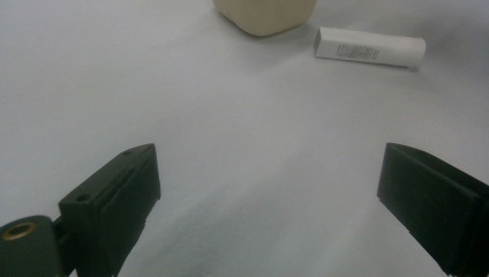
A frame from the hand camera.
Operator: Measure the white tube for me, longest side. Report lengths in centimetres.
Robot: 9.2
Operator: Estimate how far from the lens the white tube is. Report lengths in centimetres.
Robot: 20.9
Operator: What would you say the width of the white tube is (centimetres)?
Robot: 2.3
